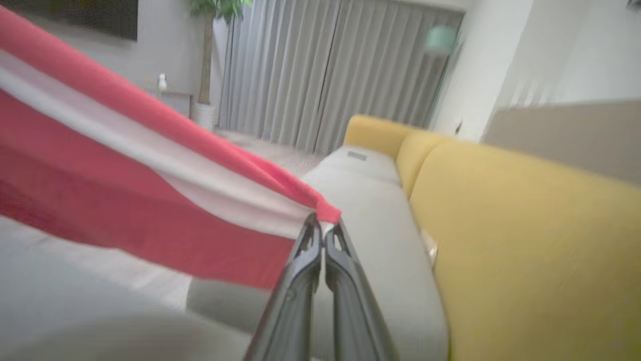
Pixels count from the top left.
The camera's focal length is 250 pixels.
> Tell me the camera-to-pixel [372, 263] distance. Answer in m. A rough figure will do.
0.6 m
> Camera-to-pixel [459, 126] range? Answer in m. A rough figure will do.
1.9 m
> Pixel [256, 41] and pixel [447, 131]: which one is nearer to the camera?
pixel [447, 131]
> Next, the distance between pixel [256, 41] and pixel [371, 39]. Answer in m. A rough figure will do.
1.6 m
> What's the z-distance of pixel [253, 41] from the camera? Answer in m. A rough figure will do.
3.4 m
